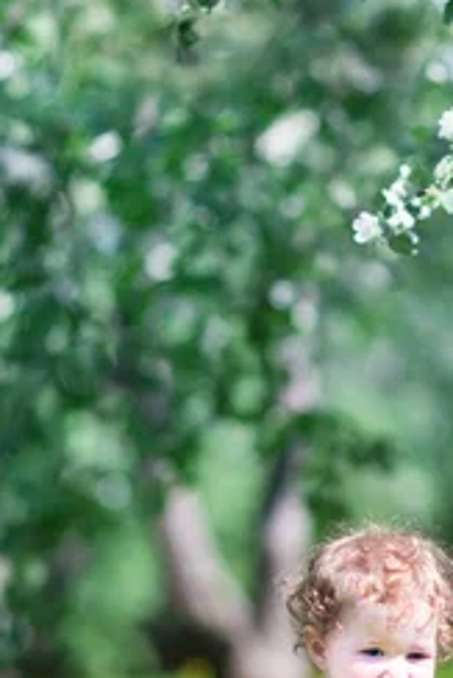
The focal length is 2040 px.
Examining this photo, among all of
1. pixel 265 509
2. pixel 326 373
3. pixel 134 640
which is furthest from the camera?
pixel 134 640

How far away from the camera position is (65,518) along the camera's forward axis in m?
7.20

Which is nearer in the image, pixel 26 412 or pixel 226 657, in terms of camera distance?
pixel 26 412

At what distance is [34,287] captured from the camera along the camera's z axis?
20.7 feet

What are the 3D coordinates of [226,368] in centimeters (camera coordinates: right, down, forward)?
(0, 10, 698)

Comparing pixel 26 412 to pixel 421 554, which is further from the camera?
pixel 26 412

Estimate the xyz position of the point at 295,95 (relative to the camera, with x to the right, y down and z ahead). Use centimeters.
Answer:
(23, -79, 672)

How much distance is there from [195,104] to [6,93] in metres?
0.63

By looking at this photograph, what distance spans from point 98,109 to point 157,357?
861 millimetres

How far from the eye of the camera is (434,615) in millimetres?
3893

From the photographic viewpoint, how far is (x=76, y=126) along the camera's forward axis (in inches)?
265

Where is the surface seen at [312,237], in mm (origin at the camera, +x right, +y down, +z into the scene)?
(297, -348, 7049)

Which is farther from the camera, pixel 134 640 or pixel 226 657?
pixel 134 640

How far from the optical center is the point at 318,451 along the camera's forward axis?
268 inches

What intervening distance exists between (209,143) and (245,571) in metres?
14.6

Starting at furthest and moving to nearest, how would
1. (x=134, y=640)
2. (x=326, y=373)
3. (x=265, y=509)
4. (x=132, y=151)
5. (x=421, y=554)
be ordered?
1. (x=134, y=640)
2. (x=326, y=373)
3. (x=265, y=509)
4. (x=132, y=151)
5. (x=421, y=554)

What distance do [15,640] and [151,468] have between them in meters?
0.79

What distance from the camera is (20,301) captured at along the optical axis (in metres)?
6.63

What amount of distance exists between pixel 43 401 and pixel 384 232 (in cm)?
491

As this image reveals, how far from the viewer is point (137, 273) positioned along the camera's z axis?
6.71 m

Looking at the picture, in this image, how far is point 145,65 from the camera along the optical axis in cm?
1003

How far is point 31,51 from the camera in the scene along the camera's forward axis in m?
6.83

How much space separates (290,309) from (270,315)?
0.09 metres
